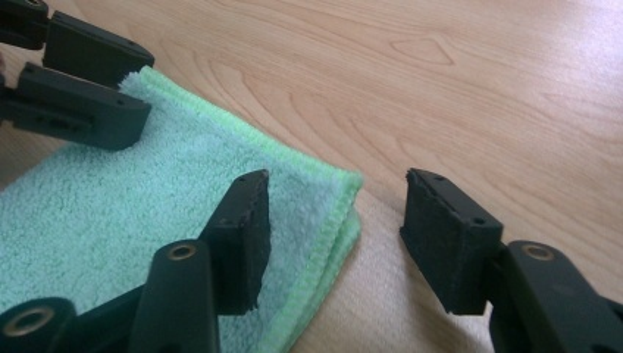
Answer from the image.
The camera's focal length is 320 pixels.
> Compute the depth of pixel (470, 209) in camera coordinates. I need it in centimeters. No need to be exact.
7cm
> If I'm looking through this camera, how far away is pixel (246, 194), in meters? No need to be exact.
0.08m
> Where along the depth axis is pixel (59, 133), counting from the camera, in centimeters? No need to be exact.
10cm
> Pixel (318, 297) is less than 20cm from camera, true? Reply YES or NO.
YES
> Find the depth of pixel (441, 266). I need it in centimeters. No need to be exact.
7cm
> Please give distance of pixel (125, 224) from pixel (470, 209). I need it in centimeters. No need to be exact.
10cm
